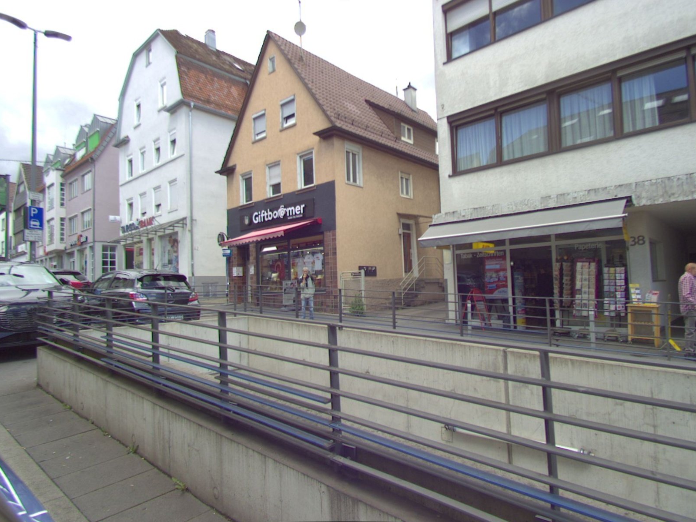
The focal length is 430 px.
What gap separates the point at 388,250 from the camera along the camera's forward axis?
1831 centimetres

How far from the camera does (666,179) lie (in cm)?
868

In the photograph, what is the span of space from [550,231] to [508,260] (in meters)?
2.51

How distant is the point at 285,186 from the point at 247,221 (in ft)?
9.15

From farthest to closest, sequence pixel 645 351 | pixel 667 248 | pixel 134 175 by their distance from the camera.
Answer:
pixel 134 175 > pixel 667 248 > pixel 645 351

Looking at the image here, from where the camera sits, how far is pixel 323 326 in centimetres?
1262

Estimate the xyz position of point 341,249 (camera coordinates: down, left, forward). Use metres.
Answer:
(-0.40, 0.24, 16.10)

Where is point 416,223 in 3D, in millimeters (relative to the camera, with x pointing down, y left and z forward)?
(-1671, -3196, 20111)

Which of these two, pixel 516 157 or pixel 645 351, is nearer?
pixel 645 351

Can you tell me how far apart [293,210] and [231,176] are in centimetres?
525

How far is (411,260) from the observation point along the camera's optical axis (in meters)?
19.8

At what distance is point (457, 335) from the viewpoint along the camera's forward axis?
35.1ft

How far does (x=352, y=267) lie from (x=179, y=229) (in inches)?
484

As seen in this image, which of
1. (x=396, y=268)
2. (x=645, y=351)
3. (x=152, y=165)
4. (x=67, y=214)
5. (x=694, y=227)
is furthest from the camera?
(x=67, y=214)

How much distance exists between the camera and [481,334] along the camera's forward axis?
10936 mm

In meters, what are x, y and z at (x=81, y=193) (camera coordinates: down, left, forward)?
(-5.37, 21.82, 35.50)

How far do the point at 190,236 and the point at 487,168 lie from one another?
16920mm

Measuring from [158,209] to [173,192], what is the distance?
8.04ft

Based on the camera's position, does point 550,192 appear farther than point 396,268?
No

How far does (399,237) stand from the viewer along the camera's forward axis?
19.0 m

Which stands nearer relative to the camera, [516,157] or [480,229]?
[480,229]

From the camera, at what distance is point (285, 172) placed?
18.1 m

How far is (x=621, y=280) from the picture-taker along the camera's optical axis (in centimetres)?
971
